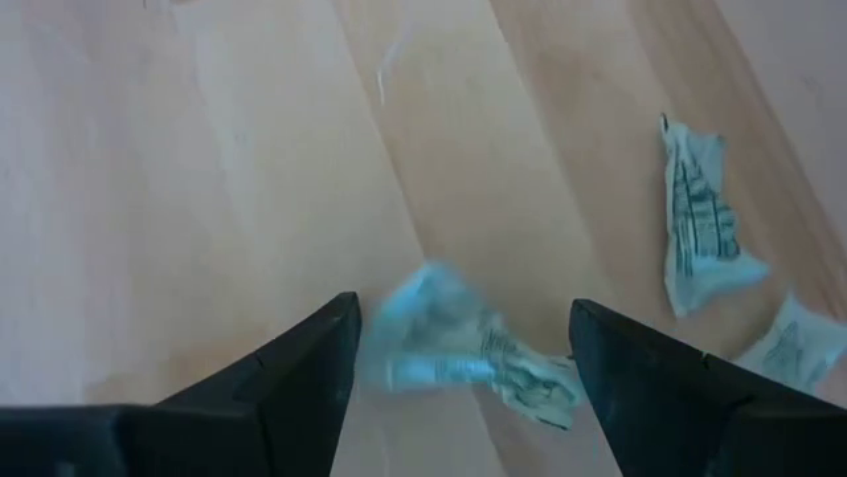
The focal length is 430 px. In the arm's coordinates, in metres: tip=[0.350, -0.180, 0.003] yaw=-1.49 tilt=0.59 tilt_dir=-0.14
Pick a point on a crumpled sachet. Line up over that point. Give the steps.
Crumpled sachet: pixel (463, 357)
Where the gripper would land: (466, 317)
Gap right in the picture ≈ -0.003 m
Gap up in the picture ≈ -0.009 m
Picture right, in the arm's axes = (cos(yaw), sin(yaw)) = (cos(-1.49), sin(-1.49)) = (0.081, -0.997)
Picture up, in the arm's axes = (-sin(yaw), cos(yaw)) = (0.997, 0.081)
Move = gap right × picture right + gap up × picture up = -0.003 × (0.081, -0.997) + (-0.009) × (0.997, 0.081) = (-0.009, 0.002) m
Goal = tip + move = (0.350, -0.180) + (-0.009, 0.002) = (0.341, -0.178) m
Distance to move = √((-0.009)² + 0.002²) = 0.009 m
Lined up before moving (within 0.02 m)? 0.009 < 0.02, so yes
